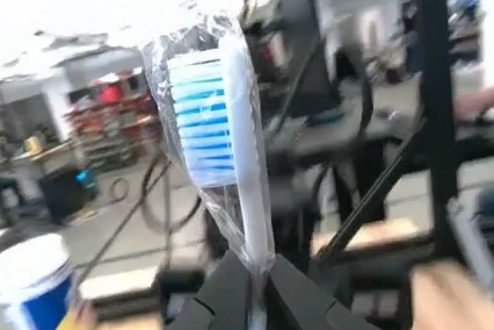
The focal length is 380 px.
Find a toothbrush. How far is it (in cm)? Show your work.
Pixel: (211, 72)
Edges: (188, 172), (258, 162)
Apparent size = sqrt((258 - 188)^2 + (172 - 162)^2) = 71 px
True size ≈ 1.8 cm
Depth = focal length * true size / apparent size = 380 * 1.8 / 71 = 9.6 cm
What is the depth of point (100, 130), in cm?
461.1
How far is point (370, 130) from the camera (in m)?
0.932
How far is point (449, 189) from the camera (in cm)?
55.4
